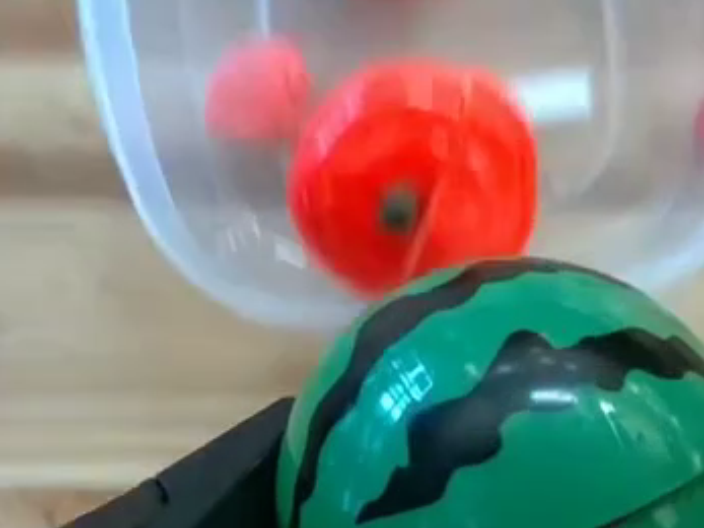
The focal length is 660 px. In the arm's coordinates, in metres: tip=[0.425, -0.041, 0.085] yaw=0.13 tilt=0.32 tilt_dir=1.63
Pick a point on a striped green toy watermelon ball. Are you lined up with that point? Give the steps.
Striped green toy watermelon ball: pixel (508, 476)
Going straight down, the gripper lands at: (498, 429)
Error right in the image ~ -0.004 m
Error up in the image ~ 0.005 m, after correcting for the viewing angle (in raw pixels, the point is below the landing spot)
Image right, in the arm's axes = (cos(yaw), sin(yaw)) = (cos(0.13), sin(0.13)) = (0.992, 0.130)
Image up, in the arm's axes = (-sin(yaw), cos(yaw)) = (-0.130, 0.992)
Move = error right * image right + error up * image up = -0.004 * (0.992, 0.130) + 0.005 * (-0.130, 0.992) = (-0.005, 0.004) m
Target = tip + move = (0.425, -0.041) + (-0.005, 0.004) = (0.420, -0.037) m
Length of the move = sqrt((-0.005)**2 + 0.004**2) = 0.006 m
Lined up (within 0.02 m)? 0.006 < 0.02, so yes
